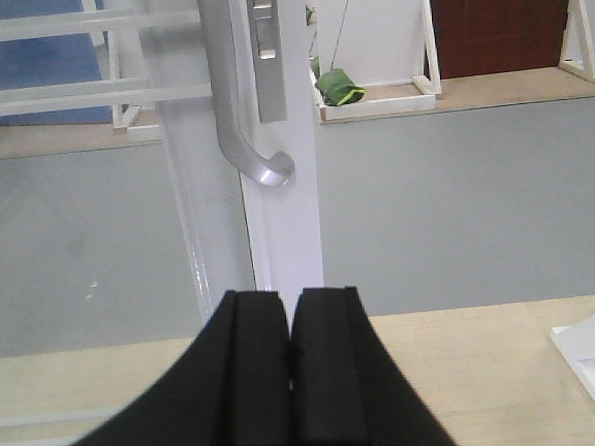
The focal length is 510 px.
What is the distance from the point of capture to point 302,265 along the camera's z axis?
58.1 centimetres

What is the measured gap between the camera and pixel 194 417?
0.241 ft

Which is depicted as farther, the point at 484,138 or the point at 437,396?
the point at 484,138

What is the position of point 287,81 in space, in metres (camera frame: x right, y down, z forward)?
(-0.009, -0.133, 0.473)

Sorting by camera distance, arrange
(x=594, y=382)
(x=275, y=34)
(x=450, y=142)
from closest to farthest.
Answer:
(x=275, y=34), (x=594, y=382), (x=450, y=142)

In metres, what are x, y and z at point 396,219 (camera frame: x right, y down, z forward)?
(0.362, -0.013, 1.900)

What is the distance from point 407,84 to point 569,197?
1.546 m

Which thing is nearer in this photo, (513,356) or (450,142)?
(513,356)

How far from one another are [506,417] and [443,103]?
6.932ft

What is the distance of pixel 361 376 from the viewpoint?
0.280 feet

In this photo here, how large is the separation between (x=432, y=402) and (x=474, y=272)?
0.567 meters

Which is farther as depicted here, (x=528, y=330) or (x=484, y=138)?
(x=484, y=138)

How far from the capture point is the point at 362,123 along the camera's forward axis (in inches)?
108.70

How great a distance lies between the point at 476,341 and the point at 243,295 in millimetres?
1308

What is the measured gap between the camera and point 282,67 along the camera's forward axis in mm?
466

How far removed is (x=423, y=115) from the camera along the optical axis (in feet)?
9.119

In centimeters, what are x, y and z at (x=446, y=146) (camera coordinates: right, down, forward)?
(70.0, -36.2, 241.8)

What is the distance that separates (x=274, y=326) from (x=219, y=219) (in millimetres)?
460

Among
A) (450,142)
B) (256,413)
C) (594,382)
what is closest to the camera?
(256,413)

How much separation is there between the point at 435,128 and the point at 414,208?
814 millimetres

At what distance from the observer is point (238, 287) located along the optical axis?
1.973 ft

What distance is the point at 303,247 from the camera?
1.867 feet

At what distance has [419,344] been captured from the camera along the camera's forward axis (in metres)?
1.316
